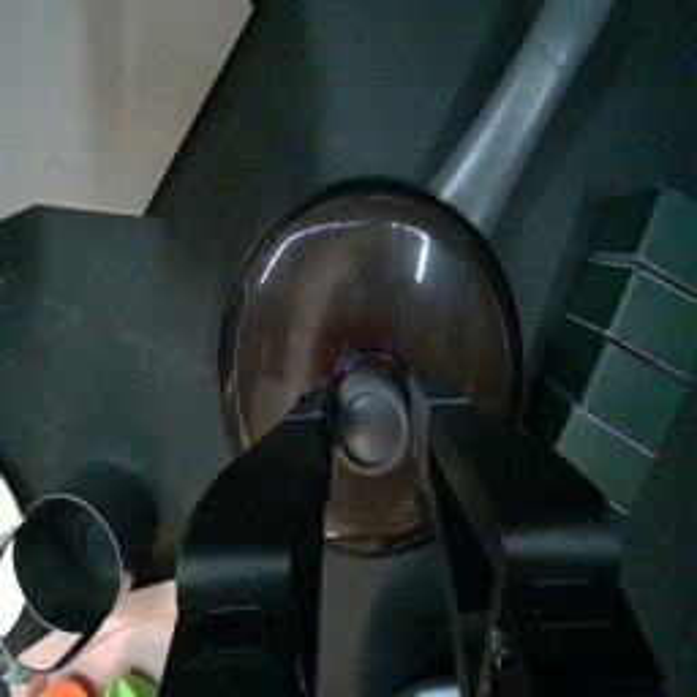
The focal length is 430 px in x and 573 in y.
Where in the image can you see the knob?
(374, 426)

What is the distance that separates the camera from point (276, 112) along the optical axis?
232 mm

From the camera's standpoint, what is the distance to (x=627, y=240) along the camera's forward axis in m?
0.191

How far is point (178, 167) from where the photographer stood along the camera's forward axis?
24.4 centimetres

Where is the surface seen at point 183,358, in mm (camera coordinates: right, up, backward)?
(-98, -4, -255)

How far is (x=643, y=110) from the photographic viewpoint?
21.1cm

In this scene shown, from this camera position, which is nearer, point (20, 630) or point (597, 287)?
point (597, 287)

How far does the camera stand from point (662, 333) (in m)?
0.181

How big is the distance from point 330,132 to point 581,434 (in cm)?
16.7

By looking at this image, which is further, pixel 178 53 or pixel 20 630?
pixel 20 630

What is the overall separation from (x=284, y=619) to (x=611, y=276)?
192 mm

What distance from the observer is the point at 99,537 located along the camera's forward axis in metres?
0.274

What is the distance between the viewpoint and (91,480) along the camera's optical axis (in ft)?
0.829

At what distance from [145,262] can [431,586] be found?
22.3cm

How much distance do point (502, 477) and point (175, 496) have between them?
0.236 m

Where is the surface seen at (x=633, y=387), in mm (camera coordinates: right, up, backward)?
(124, -12, -185)

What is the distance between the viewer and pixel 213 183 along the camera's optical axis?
24.1cm

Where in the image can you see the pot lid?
[371, 295]

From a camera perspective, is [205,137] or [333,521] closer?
[333,521]
